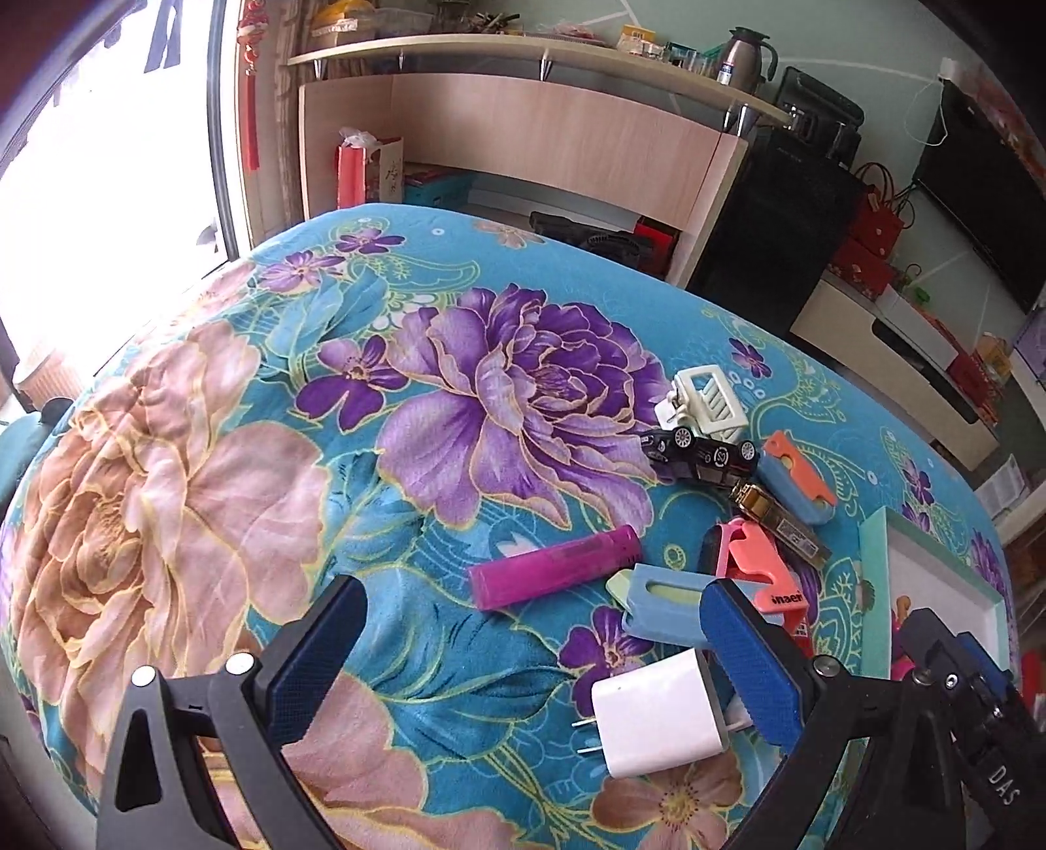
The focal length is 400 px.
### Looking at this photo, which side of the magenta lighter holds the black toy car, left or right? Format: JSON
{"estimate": "right"}

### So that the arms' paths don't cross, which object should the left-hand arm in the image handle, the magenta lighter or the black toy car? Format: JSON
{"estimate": "the magenta lighter"}

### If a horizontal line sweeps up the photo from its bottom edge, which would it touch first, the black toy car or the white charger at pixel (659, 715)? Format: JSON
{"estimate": "the white charger"}

